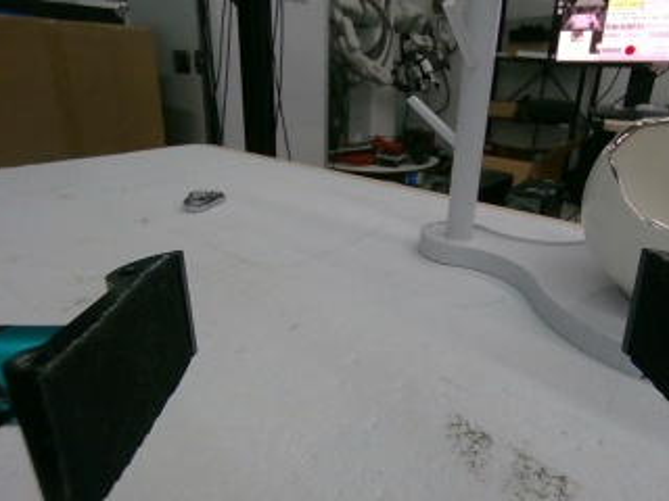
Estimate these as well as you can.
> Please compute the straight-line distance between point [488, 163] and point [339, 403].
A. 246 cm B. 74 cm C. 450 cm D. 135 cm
A
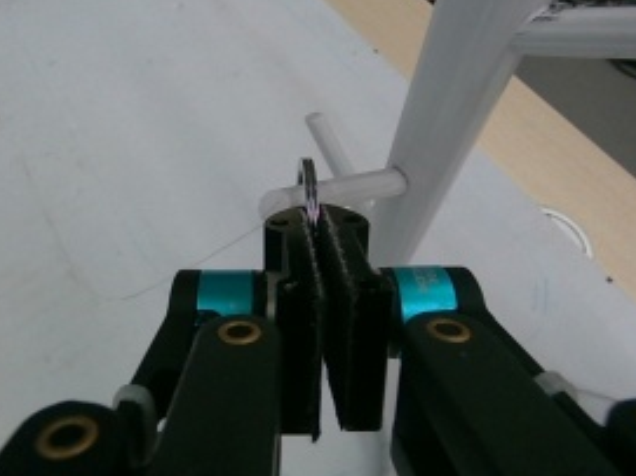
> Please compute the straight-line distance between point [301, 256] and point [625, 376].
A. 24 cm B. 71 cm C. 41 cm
A
